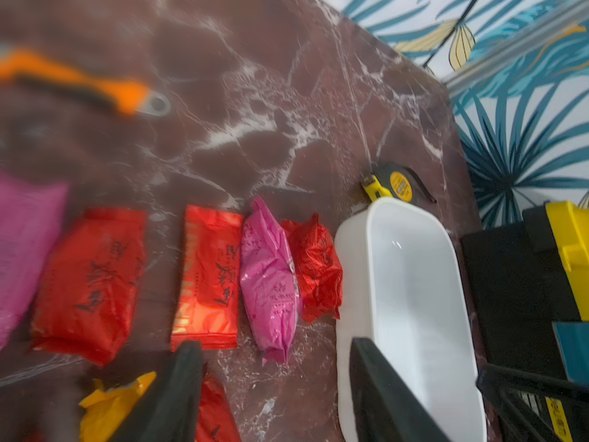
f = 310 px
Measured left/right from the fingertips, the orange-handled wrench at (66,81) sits 163 mm to the left.
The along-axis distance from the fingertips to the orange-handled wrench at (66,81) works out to 183 mm.
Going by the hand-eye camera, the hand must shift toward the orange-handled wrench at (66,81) up.
